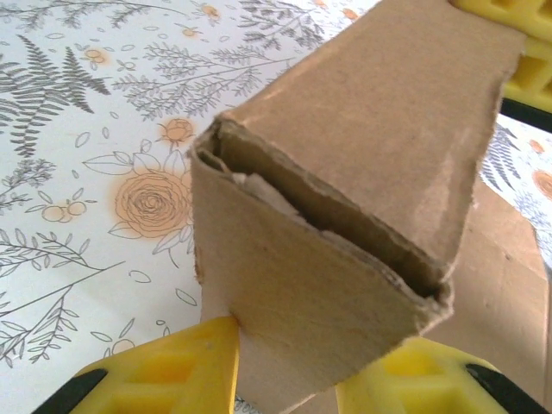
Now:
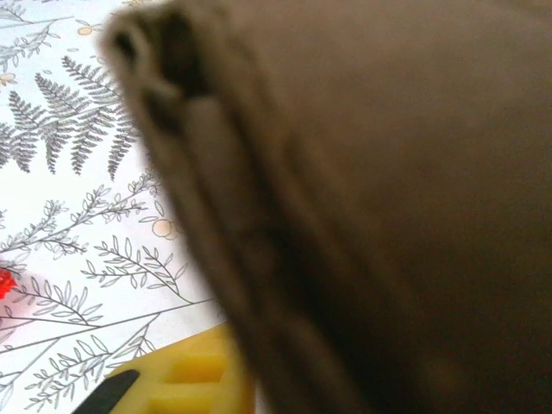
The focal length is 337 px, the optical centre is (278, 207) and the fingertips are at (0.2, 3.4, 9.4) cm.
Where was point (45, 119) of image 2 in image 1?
out of view
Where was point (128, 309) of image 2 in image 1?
[36, 289]
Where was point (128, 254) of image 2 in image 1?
[22, 243]
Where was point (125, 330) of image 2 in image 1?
[39, 308]
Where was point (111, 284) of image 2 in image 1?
[10, 272]
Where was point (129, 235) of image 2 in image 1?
[18, 225]
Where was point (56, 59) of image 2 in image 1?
out of view
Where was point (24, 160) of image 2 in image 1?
out of view
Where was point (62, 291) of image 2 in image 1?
out of view
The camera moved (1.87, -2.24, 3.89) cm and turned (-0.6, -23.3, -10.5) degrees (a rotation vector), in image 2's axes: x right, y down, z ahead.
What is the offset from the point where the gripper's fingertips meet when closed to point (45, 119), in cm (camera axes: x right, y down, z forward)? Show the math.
Match in image 1: out of view, so can't triangulate
Estimated depth ≈ 18.6 cm
Right of the camera ≈ -13.1 cm
Down from the camera ≈ -4.9 cm
Offset = (right, down, depth) - fingertips = (-13.1, -4.9, 18.6) - (0.2, 3.4, 9.4) = (-13.3, -8.3, 9.2) cm
Between the fingers? no
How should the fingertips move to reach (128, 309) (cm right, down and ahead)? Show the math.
Match in image 1: (36, 289)
Lens distortion: small
With the camera's turn undone = (36, 289) rotated by (0.6, 23.3, 10.5) degrees = (196, 245)
Parallax in x = 196 - 128 = 68 px
Pixels from centre = 196 - 278 = -82 px
Depth = (focal length · move right - pixels from centre · move ahead) / parallax = (337 · 1.87 - (-82) · 3.89) / 68 = (630.19 - (-318.98)) / 68 = 949.17 / 68 = 14.0 cm
Right of the camera = (x - centre x) · depth / focal length = (128 - 278) · 14.0 / 337 = -6.2 cm
Down from the camera = (y - centre y) · depth / focal length = (309 - 207) · 14.0 / 337 = 4.2 cm
Offset = (right, down, depth) - fingertips = (-6.2, 4.2, 14.0) - (0.2, 3.4, 9.4) = (-6.4, 0.8, 4.6) cm
Between the fingers? no
